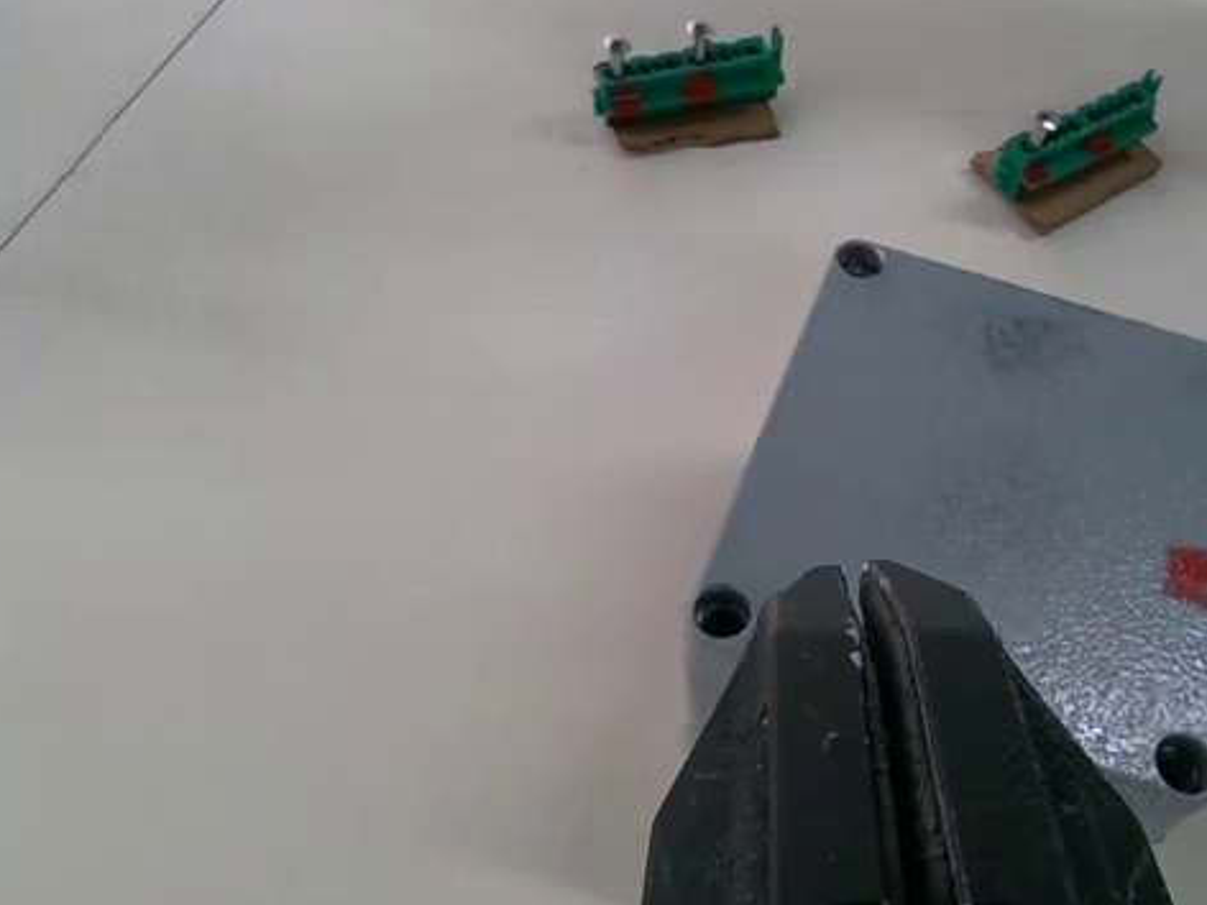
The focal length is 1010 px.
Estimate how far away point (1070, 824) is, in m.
0.063
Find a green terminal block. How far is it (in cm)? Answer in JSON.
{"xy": [1118, 121], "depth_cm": 23.4}
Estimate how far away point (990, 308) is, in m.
0.151
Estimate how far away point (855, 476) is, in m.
0.135
